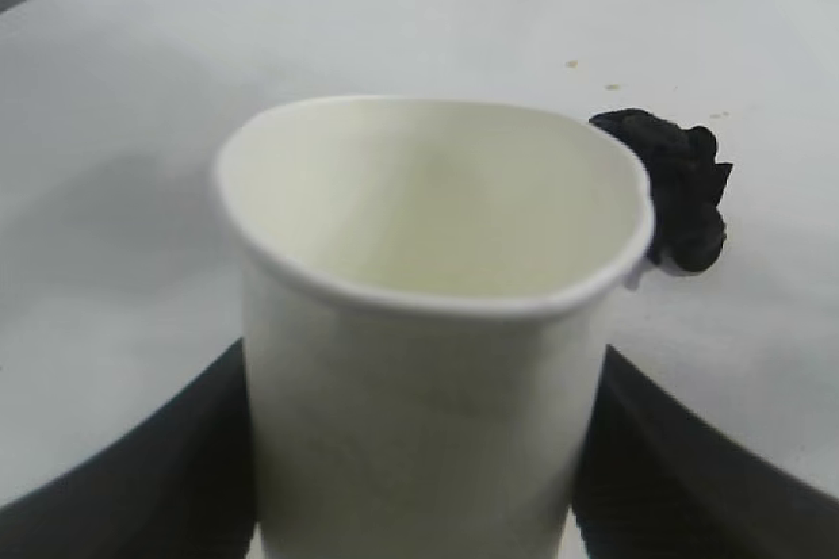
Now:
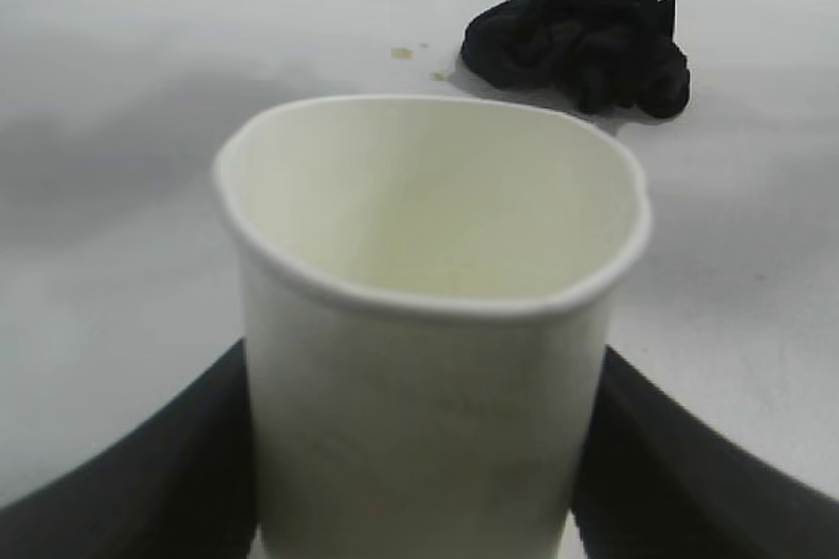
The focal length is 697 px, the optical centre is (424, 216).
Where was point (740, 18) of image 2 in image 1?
[806, 158]
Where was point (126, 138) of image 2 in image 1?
[213, 197]
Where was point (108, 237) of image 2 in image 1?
[182, 305]
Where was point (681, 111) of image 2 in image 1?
[709, 266]
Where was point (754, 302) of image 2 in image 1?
hidden
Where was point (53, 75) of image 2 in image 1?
[163, 110]
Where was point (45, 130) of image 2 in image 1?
[148, 174]
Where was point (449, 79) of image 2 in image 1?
hidden
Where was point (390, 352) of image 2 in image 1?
moved
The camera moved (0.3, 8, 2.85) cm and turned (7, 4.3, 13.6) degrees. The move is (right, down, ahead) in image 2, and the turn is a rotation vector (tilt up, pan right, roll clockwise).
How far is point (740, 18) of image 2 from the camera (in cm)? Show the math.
Same point in image 1: (806, 158)
Lens distortion: small
With the camera's turn undone = (806, 158) rotated by (-7, -4.3, -13.6) degrees = (724, 165)
Disparity in y = 165 − 18 = 147 px
Pixels from centre = 165 − 216 = -51 px
Depth = (focal length × move down − pixels from centre × move ahead) / disparity = (697 × 8 − (-51) × 2.85) / 147 = (5576 − (-145.35)) / 147 = 5721.35 / 147 = 38.9 cm
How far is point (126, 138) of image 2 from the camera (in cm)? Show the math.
Same point in image 1: (213, 197)
Lens distortion: small
With the camera's turn undone = (213, 197) rotated by (-7, -4.3, -13.6) degrees = (165, 341)
Disparity in y = 341 − 138 = 203 px
Pixels from centre = 341 − 216 = 125 px
Depth = (focal length × move down − pixels from centre × move ahead) / disparity = (697 × 8 − 125 × 2.85) / 203 = (5576 − 356.25) / 203 = 5219.75 / 203 = 25.7 cm
